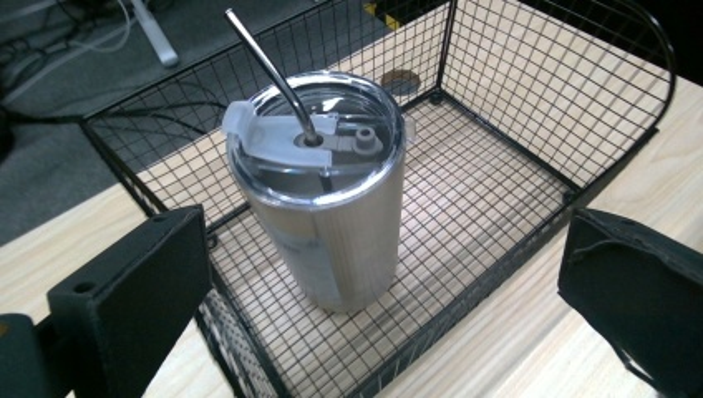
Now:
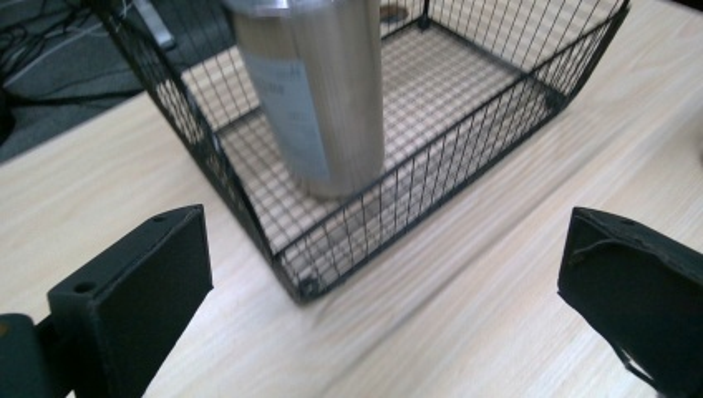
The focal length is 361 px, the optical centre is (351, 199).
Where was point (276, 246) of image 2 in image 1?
[283, 365]
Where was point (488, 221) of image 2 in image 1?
[505, 341]
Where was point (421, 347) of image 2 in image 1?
out of view
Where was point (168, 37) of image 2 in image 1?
[171, 55]
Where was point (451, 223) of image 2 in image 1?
[467, 341]
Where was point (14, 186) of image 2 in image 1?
[8, 277]
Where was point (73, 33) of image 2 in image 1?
[75, 48]
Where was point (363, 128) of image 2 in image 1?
[380, 266]
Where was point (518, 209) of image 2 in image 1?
[536, 327]
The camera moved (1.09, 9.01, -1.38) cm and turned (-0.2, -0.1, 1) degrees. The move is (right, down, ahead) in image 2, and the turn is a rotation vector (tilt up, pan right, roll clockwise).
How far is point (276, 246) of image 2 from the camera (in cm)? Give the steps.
Same point in image 1: (283, 365)
Lens distortion: small
With the camera's turn undone = (283, 365) rotated by (0.2, 0.1, -1) degrees = (287, 365)
Disparity in y = 365 − 246 = 119 px
Pixels from centre = 365 − 199 = 166 px
Depth = (focal length × move down − pixels from centre × move ahead) ÷ disparity = (361 × 9.01 − 166 × (-1.38)) ÷ 119 = (3252.61 − (-229.08)) ÷ 119 = 3481.69 ÷ 119 = 29.3 cm
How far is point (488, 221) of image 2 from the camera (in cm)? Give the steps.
Same point in image 1: (505, 341)
Lens distortion: small
With the camera's turn undone = (505, 341) rotated by (0.2, 0.1, -1) degrees = (508, 337)
Disparity in y = 337 − 221 = 116 px
Pixels from centre = 337 − 199 = 138 px
Depth = (focal length × move down − pixels from centre × move ahead) ÷ disparity = (361 × 9.01 − 138 × (-1.38)) ÷ 116 = (3252.61 − (-190.44)) ÷ 116 = 3443.05 ÷ 116 = 29.7 cm
